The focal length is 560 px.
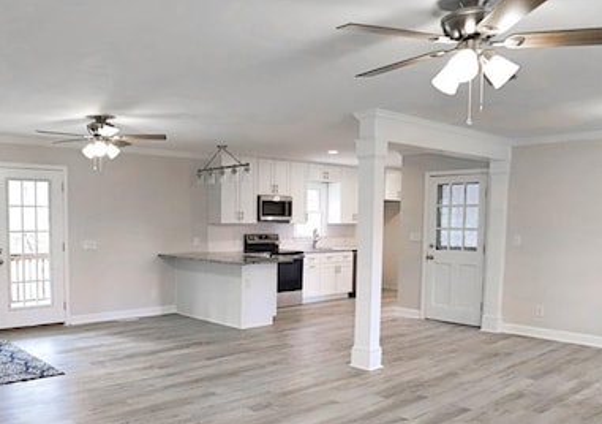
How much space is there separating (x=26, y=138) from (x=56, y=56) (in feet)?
12.0

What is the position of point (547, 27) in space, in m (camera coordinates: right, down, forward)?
(1.24, -0.93, 3.09)

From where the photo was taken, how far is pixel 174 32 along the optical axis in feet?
9.89

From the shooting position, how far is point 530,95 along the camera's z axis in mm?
4741

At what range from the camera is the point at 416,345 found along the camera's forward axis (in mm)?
6334

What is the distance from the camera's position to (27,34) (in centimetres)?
296

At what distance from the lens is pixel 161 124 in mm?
5811

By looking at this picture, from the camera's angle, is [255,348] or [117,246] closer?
[255,348]

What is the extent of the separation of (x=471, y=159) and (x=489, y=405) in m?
3.72

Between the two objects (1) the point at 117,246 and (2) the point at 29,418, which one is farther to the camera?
(1) the point at 117,246

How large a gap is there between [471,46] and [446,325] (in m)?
5.47

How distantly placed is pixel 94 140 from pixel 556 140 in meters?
5.22

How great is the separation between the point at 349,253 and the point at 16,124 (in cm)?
620

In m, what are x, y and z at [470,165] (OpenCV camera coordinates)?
(2.19, -0.59, 7.69)

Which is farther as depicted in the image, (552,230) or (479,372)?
(552,230)

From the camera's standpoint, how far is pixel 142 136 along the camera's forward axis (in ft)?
17.8

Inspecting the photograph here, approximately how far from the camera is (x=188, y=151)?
26.4 ft

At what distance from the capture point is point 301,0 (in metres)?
2.63

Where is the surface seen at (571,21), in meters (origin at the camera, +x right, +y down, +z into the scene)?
(1.32, -0.93, 3.00)

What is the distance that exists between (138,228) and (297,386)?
4085mm

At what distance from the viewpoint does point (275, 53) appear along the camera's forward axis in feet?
11.2

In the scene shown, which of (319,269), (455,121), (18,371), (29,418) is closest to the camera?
(29,418)

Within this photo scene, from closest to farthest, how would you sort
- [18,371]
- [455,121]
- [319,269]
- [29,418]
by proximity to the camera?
[29,418] → [18,371] → [455,121] → [319,269]
